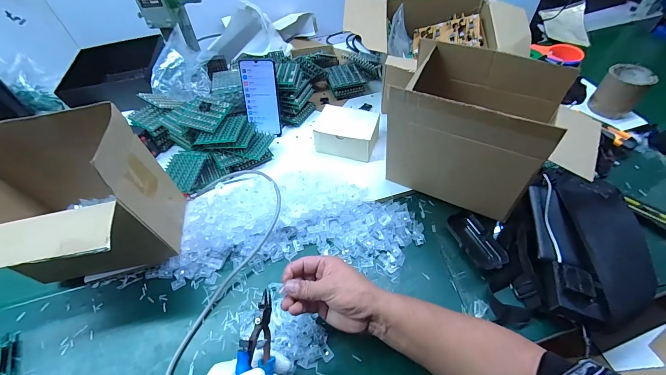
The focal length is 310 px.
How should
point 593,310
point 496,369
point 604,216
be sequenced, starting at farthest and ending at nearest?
point 604,216
point 593,310
point 496,369

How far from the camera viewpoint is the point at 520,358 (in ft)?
1.24

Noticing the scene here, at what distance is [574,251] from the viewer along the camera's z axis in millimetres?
481

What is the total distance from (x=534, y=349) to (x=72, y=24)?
3.940 feet

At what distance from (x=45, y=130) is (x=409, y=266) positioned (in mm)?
595

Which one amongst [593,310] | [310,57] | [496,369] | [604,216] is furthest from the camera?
[310,57]

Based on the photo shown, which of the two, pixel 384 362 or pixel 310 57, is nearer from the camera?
pixel 384 362

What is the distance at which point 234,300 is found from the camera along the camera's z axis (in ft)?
1.61

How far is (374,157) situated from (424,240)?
206mm

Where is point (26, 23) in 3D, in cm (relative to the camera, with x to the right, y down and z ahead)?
(-77.0, -41.3, 77.1)

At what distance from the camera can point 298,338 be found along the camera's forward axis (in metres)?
0.45

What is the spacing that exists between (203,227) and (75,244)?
7.57 inches

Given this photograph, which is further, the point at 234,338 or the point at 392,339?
the point at 234,338

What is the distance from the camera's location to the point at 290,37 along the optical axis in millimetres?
968

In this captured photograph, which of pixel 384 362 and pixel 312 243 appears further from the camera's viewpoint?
pixel 312 243

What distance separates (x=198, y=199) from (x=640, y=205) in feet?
2.70

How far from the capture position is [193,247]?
52.9cm

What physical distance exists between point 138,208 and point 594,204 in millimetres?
721

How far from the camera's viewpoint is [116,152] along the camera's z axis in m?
0.41

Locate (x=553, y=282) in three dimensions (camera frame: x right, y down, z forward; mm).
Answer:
(325, 141, 453)

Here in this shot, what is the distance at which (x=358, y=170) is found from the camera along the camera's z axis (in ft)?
2.08

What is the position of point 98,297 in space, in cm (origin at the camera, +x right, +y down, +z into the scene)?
(-38.4, 18.1, 50.3)

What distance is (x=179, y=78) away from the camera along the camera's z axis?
2.153 feet
